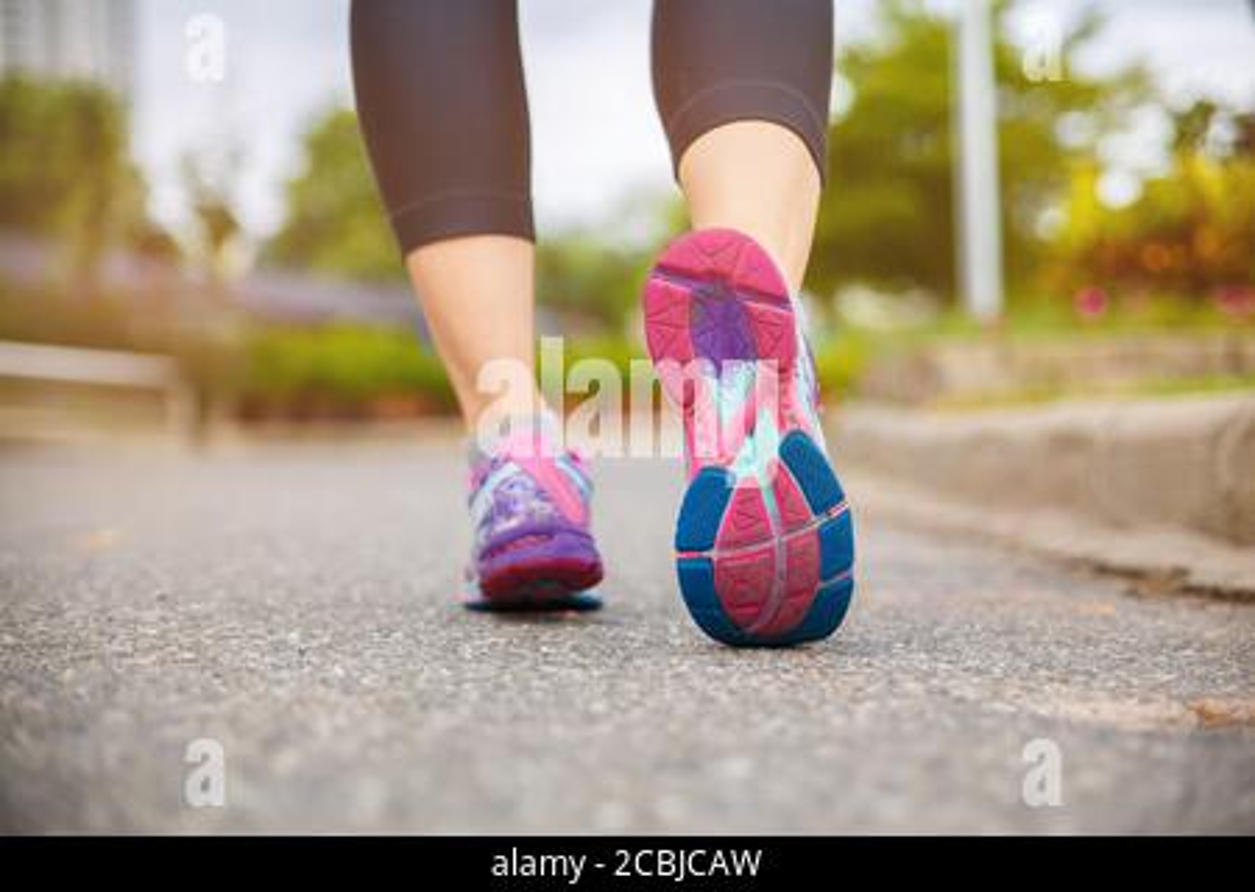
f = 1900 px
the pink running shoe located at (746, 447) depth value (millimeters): 1010
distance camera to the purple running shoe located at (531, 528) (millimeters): 1125
